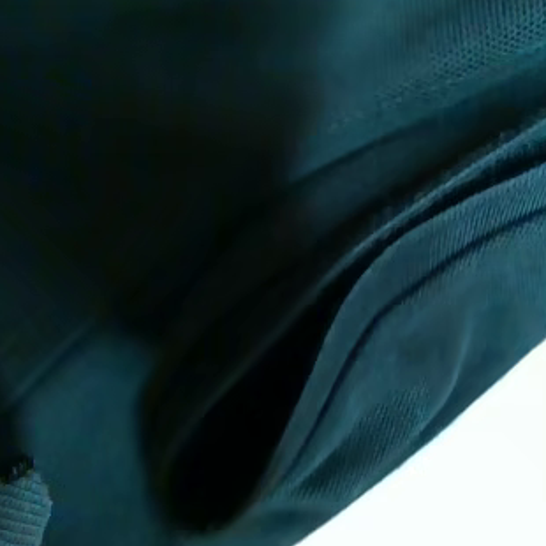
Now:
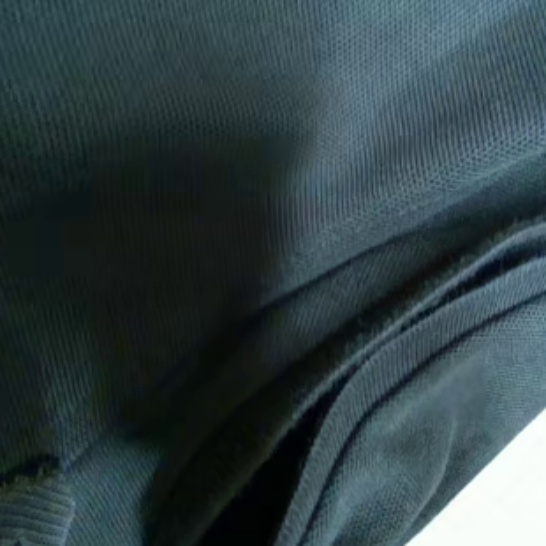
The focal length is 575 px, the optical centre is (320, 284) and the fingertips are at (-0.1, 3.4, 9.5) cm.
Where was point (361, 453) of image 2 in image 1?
[376, 350]
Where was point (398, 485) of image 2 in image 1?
[412, 389]
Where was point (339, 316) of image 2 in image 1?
[357, 201]
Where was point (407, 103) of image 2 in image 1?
out of view
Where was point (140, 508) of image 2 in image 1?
[136, 405]
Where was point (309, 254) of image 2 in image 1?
[330, 132]
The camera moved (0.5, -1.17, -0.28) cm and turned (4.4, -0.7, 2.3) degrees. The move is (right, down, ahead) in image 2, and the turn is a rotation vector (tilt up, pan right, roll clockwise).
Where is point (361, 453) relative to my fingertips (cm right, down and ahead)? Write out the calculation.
Match in image 1: (376, 350)
Lens distortion: small
With the camera's turn undone = (376, 350) rotated by (-4.4, 0.7, -2.3) degrees = (387, 393)
Shift in y = 393 - 453 = -60 px
Pixels from centre = 393 - 284 = 109 px
Depth = (focal length · move down - pixels from centre · move ahead) / shift = (575 · (-1.17) - 109 · (-0.28)) / (-60) = (-672.75 - (-30.52)) / (-60) = -642.23 / (-60) = 10.7 cm
Right of the camera = (x - centre x) · depth / focal length = (361 - 320) · 10.7 / 575 = 0.8 cm
Down from the camera = (y - centre y) · depth / focal length = (453 - 284) · 10.7 / 575 = 3.1 cm
Offset = (right, down, depth) - fingertips = (0.8, 3.1, 10.7) - (-0.1, 3.4, 9.5) = (0.9, -0.3, 1.2) cm
Would closing now pinch that exact spot? maybe
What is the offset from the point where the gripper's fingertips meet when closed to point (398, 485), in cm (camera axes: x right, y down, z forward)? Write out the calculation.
Match in image 1: (412, 389)
Lens distortion: small
With the camera's turn undone = (412, 389) rotated by (-4.4, 0.7, -2.3) degrees = (426, 432)
Shift in y = 432 - 485 = -53 px
Pixels from centre = 432 - 284 = 148 px
Depth = (focal length · move down - pixels from centre · move ahead) / shift = (575 · (-1.17) - 148 · (-0.28)) / (-53) = (-672.75 - (-41.44)) / (-53) = -631.31 / (-53) = 11.9 cm
Right of the camera = (x - centre x) · depth / focal length = (398 - 320) · 11.9 / 575 = 1.6 cm
Down from the camera = (y - centre y) · depth / focal length = (485 - 284) · 11.9 / 575 = 4.2 cm
Offset = (right, down, depth) - fingertips = (1.6, 4.2, 11.9) - (-0.1, 3.4, 9.5) = (1.7, 0.8, 2.4) cm
Would closing now pinch that exact spot? no
